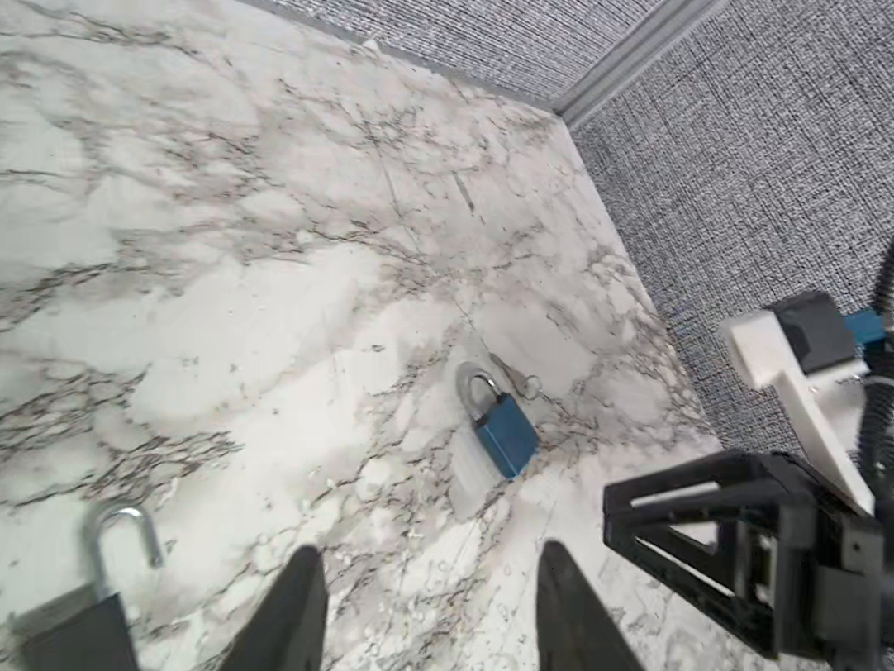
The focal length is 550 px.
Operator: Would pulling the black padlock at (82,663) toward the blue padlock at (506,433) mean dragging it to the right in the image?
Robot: yes
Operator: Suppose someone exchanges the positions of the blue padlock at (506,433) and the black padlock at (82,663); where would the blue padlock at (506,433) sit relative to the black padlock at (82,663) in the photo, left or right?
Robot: left
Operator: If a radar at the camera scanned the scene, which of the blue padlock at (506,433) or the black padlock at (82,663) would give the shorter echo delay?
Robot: the black padlock
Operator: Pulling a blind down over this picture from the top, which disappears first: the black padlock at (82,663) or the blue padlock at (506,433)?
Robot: the blue padlock
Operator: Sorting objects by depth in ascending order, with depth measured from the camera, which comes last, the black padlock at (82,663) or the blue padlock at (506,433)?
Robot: the blue padlock
